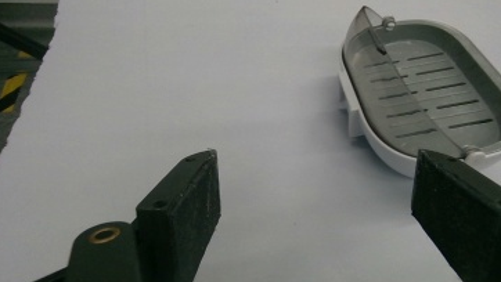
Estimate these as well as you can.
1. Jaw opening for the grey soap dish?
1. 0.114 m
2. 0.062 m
1
